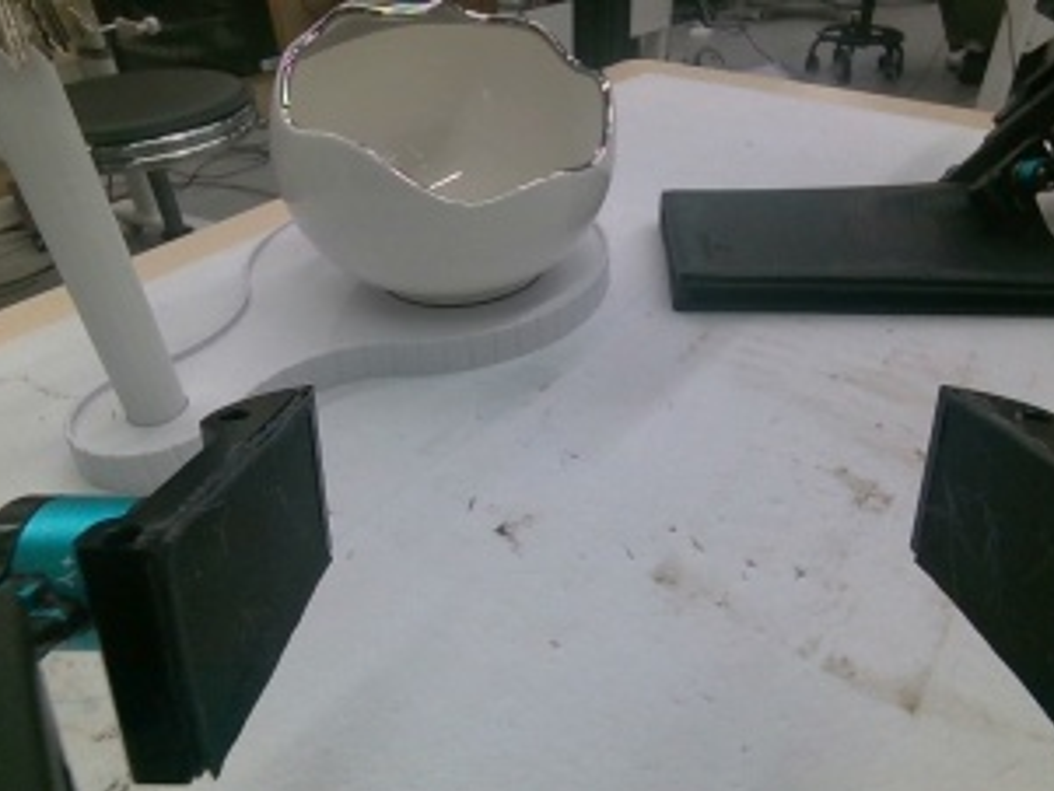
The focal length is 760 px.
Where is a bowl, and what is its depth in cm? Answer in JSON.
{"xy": [442, 127], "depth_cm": 34.5}
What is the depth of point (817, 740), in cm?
18.1
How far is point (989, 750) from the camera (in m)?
0.178
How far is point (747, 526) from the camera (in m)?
0.236
